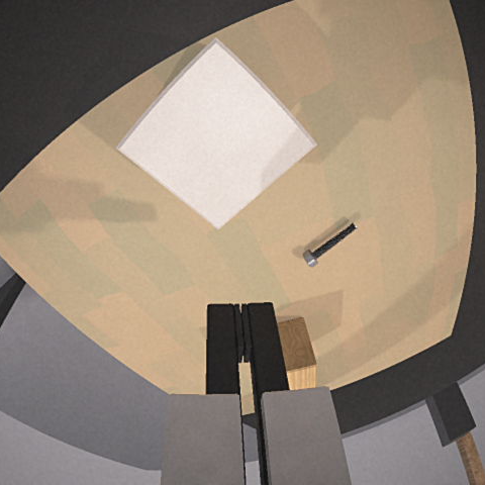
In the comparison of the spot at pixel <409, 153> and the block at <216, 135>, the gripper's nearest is the block at <216, 135>.
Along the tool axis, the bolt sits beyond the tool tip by 6.0 centimeters.
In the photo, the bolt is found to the right of the gripper.
